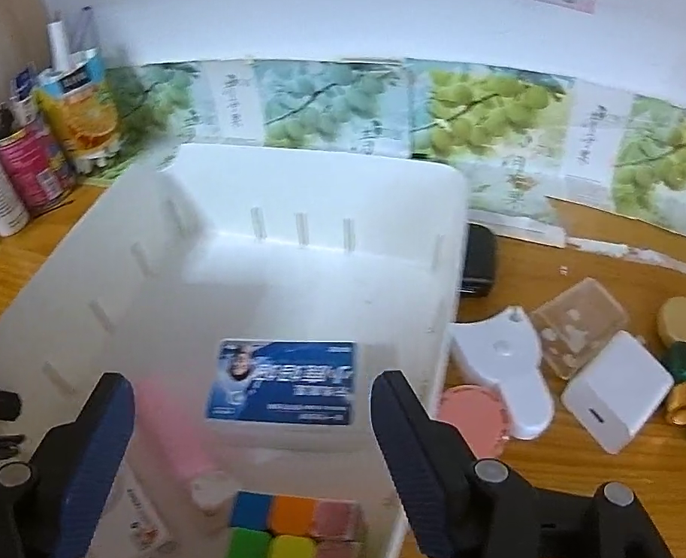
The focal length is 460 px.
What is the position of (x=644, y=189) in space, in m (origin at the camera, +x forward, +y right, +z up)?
(0.390, 0.309, 0.083)

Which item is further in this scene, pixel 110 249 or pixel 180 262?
pixel 180 262

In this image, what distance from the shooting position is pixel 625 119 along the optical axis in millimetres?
351

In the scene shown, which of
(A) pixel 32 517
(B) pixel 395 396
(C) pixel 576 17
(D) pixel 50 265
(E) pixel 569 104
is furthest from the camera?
(E) pixel 569 104

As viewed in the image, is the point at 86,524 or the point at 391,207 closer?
the point at 86,524

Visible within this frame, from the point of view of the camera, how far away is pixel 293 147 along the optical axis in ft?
1.61

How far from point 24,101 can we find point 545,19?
482 mm

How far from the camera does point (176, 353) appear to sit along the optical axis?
307mm

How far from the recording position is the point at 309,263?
1.184 feet

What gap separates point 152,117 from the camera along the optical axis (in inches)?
20.08

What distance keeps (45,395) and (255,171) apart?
222 millimetres

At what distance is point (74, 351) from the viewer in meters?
0.28

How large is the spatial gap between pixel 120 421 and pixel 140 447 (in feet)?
0.63

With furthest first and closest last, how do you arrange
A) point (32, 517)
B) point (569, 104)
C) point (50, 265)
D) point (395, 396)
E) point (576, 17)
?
point (569, 104)
point (576, 17)
point (50, 265)
point (395, 396)
point (32, 517)

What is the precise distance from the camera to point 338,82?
1.363 feet

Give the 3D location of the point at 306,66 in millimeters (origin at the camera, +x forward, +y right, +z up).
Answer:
(408, -28, 201)

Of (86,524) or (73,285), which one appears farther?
(73,285)

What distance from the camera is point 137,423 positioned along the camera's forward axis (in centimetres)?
26.9

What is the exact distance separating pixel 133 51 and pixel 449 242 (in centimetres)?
40.9

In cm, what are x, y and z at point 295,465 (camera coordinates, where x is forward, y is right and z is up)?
(25.2, -2.4, -10.7)

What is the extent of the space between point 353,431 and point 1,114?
1.419ft

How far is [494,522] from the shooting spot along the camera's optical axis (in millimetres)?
68

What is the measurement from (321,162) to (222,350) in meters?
0.14
